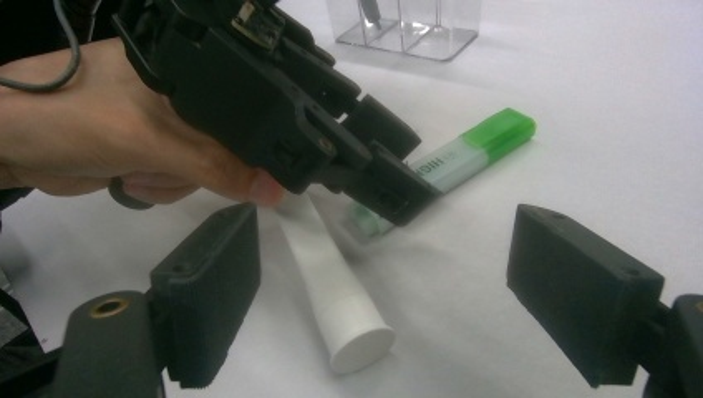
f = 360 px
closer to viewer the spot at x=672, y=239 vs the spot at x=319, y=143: the spot at x=319, y=143
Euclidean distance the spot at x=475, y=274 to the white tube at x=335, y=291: 0.07 m
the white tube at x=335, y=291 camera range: 0.14 m
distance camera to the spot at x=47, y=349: 0.18 m
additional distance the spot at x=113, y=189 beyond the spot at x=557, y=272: 0.10 m
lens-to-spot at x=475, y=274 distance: 0.16 m
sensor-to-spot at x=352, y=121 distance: 0.19 m
